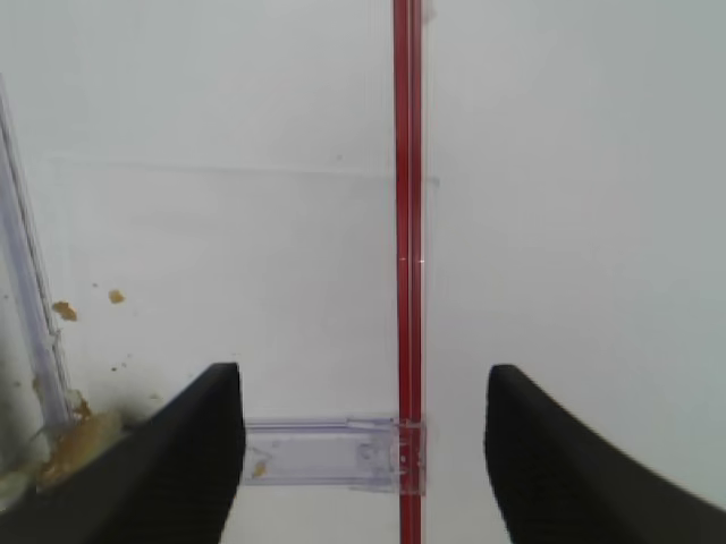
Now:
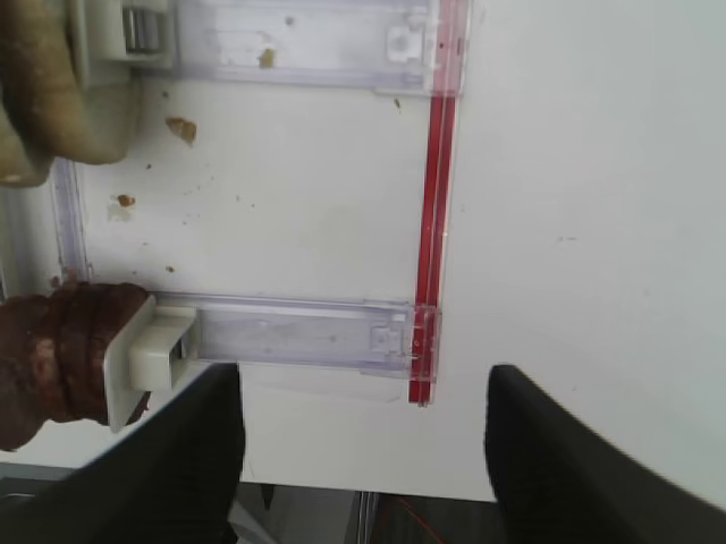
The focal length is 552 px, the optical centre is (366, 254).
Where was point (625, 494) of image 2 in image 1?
on the gripper
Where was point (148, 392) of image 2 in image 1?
out of view
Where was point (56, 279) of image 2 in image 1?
out of view
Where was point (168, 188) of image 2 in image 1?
out of view
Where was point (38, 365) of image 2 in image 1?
out of view
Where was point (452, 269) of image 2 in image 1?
out of view
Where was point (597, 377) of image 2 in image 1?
out of view
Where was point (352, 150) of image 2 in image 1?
[336, 528]
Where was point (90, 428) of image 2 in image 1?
out of view
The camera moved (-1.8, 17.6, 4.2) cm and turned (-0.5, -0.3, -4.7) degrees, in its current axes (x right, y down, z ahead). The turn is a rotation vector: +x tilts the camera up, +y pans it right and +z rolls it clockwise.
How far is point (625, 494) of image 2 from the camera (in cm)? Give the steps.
Match in image 1: it moves with the camera, so can't triangulate
Depth by eye ≈ 7.2 cm
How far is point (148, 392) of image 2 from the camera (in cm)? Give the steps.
Match in image 1: out of view, so can't triangulate
Depth by eye ≈ 25.0 cm
